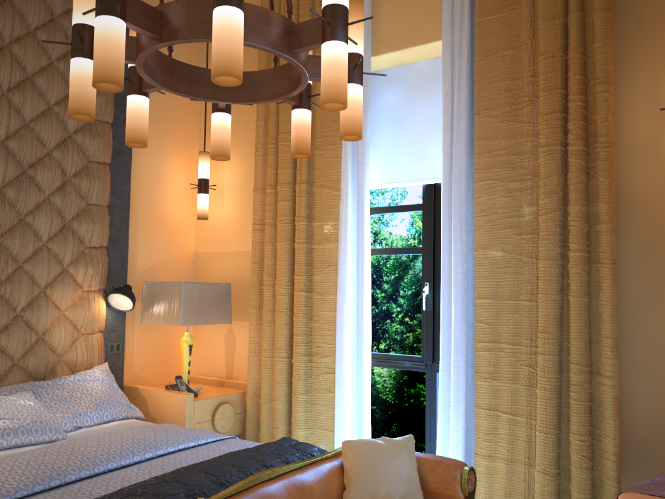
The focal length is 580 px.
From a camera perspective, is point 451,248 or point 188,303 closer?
point 451,248

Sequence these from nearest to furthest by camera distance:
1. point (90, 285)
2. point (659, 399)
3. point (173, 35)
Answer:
point (173, 35), point (659, 399), point (90, 285)

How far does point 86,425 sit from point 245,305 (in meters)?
1.46

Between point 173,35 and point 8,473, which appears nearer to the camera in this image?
point 173,35

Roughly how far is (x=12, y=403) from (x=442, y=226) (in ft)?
8.71

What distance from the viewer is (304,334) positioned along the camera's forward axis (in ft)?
12.8

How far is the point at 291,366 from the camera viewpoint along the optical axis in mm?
4014

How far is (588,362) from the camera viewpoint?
294 cm

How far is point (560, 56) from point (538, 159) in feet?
1.80

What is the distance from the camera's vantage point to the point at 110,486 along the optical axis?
7.70 feet

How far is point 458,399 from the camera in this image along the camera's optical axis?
10.9 feet

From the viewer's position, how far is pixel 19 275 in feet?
11.4

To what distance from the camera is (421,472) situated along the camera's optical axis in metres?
2.65

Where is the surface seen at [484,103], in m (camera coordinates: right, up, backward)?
(0.89, 0.92, -3.36)

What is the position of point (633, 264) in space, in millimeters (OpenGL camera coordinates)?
(1583, -17, -3027)

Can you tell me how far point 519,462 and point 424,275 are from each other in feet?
4.37

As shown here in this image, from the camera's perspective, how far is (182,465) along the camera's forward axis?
2.64 metres

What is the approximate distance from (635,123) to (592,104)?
0.25 meters

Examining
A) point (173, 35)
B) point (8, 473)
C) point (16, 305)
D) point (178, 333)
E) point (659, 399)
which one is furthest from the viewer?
point (178, 333)

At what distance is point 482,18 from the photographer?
3404 millimetres

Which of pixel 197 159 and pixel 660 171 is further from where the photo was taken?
pixel 197 159

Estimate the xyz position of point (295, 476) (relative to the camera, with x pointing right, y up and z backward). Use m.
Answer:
(-0.16, -0.89, -2.40)

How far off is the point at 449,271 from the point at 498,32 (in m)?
1.42
